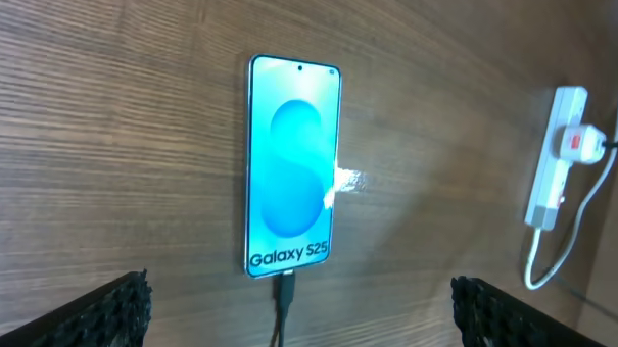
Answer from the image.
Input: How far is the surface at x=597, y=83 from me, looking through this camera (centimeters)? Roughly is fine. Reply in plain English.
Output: In this image, the depth of the surface at x=597, y=83 is roughly 56 centimeters.
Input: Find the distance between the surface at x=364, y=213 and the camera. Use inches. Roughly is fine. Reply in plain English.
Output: The camera is separated from the surface at x=364, y=213 by 11 inches.
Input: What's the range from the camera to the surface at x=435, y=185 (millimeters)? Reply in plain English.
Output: The surface at x=435, y=185 appears at a camera distance of 337 millimeters.
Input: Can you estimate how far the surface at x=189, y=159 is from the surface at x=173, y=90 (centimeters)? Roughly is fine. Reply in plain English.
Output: A straight line from the surface at x=173, y=90 to the surface at x=189, y=159 would be 4 centimeters long.
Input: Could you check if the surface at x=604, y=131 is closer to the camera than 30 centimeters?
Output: no
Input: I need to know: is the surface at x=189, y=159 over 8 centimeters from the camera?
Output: yes
